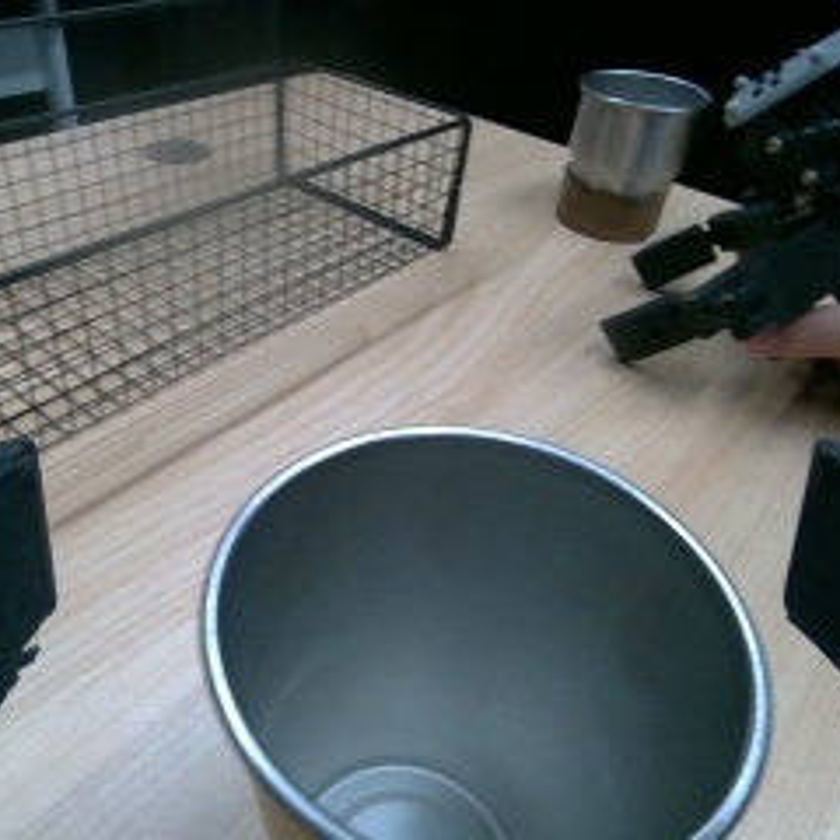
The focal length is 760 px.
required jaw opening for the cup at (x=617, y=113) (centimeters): 6.3
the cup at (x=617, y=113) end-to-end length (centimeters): 11.1
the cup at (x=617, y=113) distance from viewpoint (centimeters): 43.3
